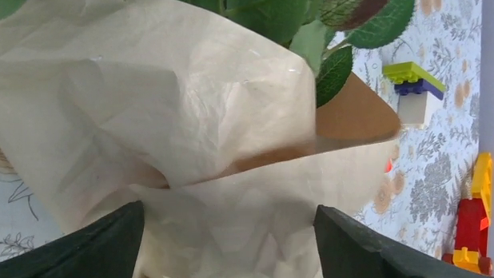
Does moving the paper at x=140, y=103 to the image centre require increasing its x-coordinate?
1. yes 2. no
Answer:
1
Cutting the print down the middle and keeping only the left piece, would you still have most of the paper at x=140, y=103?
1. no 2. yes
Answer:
2
